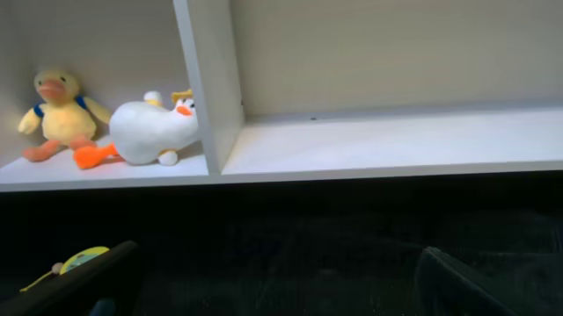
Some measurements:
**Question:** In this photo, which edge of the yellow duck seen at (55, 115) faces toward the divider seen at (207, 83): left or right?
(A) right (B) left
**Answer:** (A)

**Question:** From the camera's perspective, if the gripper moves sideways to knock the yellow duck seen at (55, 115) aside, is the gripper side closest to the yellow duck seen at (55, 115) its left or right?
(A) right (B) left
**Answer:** (B)

